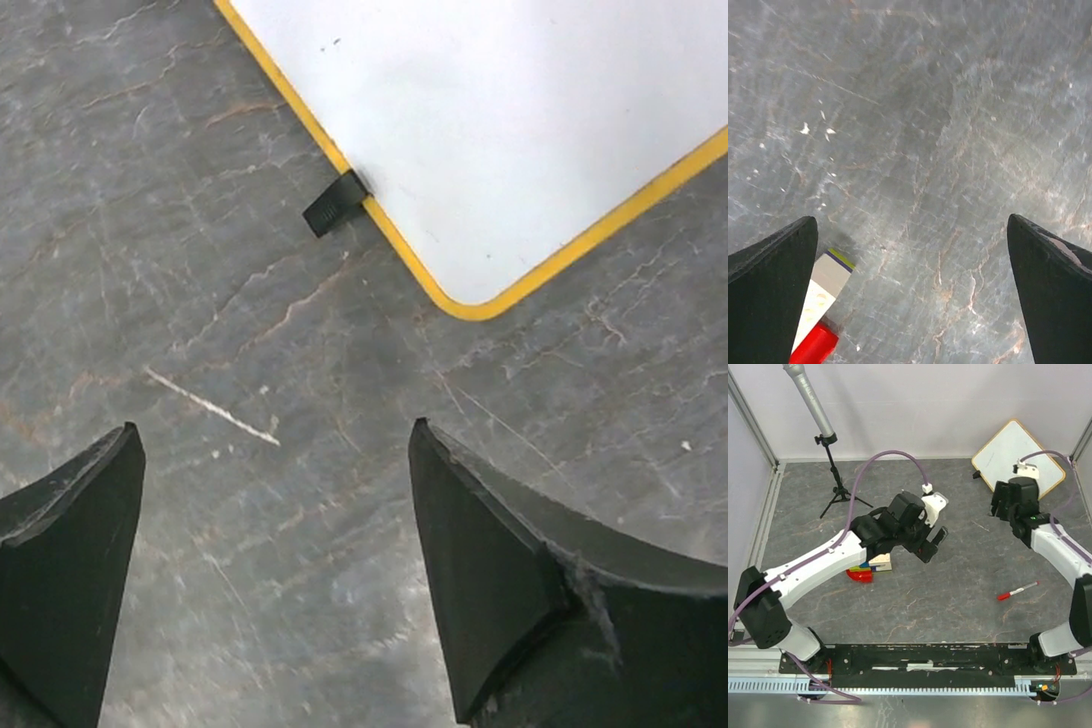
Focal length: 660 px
Measured at the fingertips, my distance to the whiteboard located at (553, 122) is 0.143 m.
